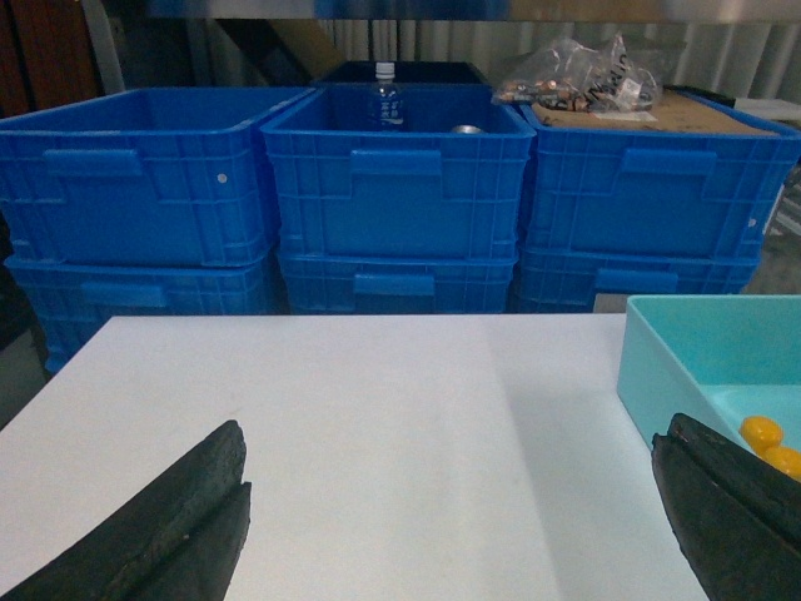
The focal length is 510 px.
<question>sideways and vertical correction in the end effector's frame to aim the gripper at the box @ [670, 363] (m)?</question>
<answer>right 0.187m; down 0.157m</answer>
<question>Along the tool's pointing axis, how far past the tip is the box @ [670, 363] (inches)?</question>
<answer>9.1in</answer>
